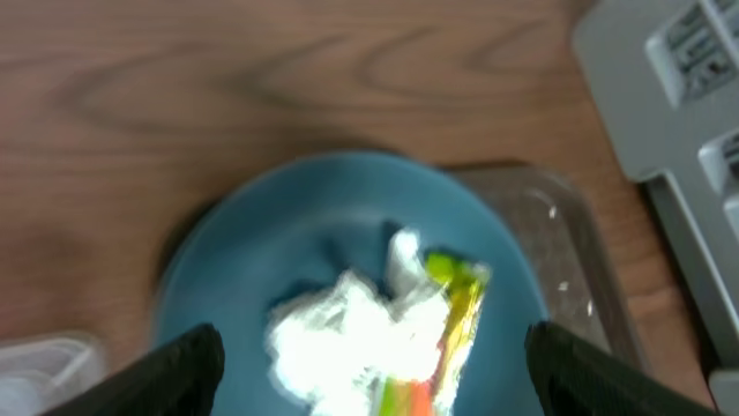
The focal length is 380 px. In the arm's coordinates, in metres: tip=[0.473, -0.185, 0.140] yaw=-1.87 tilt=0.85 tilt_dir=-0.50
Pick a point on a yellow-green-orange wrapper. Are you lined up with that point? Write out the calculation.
Yellow-green-orange wrapper: pixel (448, 329)
Going straight down, the gripper lands at: (321, 348)
Offset right in the picture ≈ 0.073 m
Offset up in the picture ≈ 0.011 m
Picture right, in the arm's axes = (cos(yaw), sin(yaw)) = (cos(-1.87), sin(-1.87)) = (-0.295, -0.956)
Picture up, in the arm's axes = (-sin(yaw), cos(yaw)) = (0.956, -0.295)
Move = offset right × picture right + offset up × picture up = 0.073 × (-0.295, -0.956) + 0.011 × (0.956, -0.295) = (-0.011, -0.073) m
Goal = tip + move = (0.473, -0.185) + (-0.011, -0.073) = (0.462, -0.258) m
Length of the move = √((-0.011)² + (-0.073)²) = 0.074 m
Lined up (within 0.02 m)? 0.074 ≥ 0.02, so no
